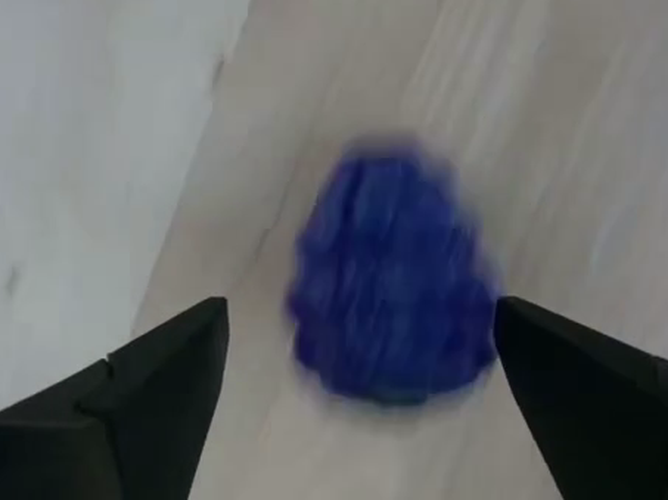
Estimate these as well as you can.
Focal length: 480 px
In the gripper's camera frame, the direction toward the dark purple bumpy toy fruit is up.
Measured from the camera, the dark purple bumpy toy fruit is 96 millimeters away.
